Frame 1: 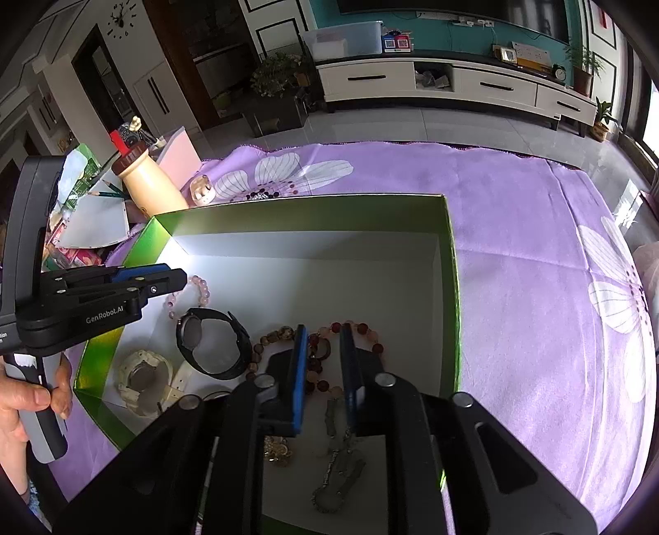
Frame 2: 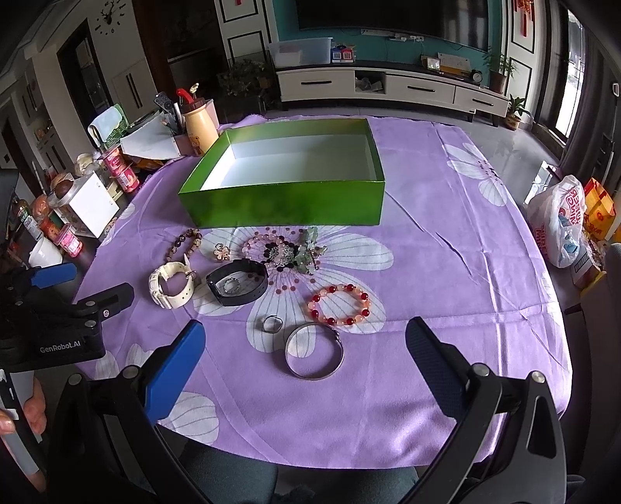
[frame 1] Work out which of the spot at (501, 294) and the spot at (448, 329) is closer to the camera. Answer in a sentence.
Looking at the spot at (501, 294) and the spot at (448, 329), the camera sits closer to the spot at (448, 329).

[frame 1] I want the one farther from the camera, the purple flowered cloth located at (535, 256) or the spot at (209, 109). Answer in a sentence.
As for the purple flowered cloth located at (535, 256) and the spot at (209, 109), the farther away is the spot at (209, 109).

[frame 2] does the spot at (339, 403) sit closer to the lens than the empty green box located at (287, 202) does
Yes.

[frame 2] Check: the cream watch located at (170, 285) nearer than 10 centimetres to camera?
No.

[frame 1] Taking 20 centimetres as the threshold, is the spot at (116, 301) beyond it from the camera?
No.

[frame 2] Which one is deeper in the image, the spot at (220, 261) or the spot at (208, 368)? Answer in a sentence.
As for the spot at (208, 368) and the spot at (220, 261), the farther away is the spot at (220, 261).

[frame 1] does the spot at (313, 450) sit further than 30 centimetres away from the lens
No.

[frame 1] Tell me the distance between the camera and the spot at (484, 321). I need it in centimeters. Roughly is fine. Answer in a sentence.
The distance between the lens and the spot at (484, 321) is 16 centimetres.

